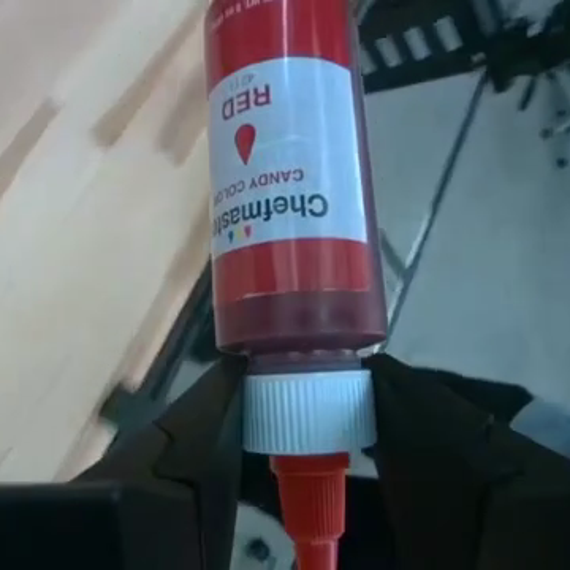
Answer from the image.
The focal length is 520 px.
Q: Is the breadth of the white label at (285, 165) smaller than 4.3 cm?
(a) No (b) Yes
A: b
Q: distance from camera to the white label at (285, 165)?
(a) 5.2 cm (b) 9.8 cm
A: b
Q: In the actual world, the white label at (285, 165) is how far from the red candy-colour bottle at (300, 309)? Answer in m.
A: 0.028 m
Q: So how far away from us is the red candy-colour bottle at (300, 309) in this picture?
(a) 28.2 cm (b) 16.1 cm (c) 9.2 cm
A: c
